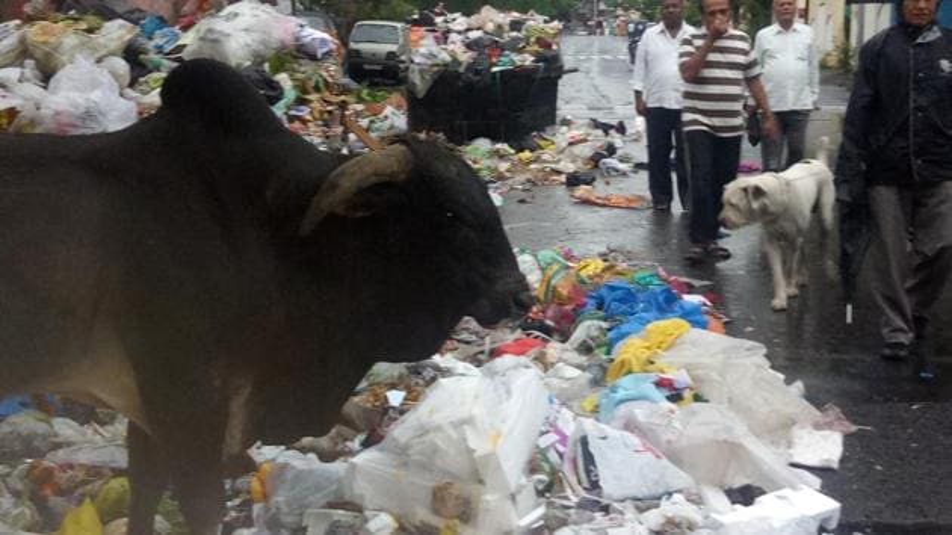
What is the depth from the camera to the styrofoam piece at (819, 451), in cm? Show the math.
Edges: (789, 450), (844, 450)
Physical span across the view ≈ 24.5 cm
Span in the image = 844 - 789 = 55 px
Focal length ≈ 1320 px
Distance = focal length * physical span / span in the image = 1320 * 24.5 / 55 = 588.0 cm
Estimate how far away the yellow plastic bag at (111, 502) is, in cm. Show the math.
Edges: (111, 477), (111, 520)
Physical span across the view ≈ 15.5 cm
Span in the image = 520 - 477 = 43 px
Distance = focal length * physical span / span in the image = 1320 * 15.5 / 43 = 475.8 cm
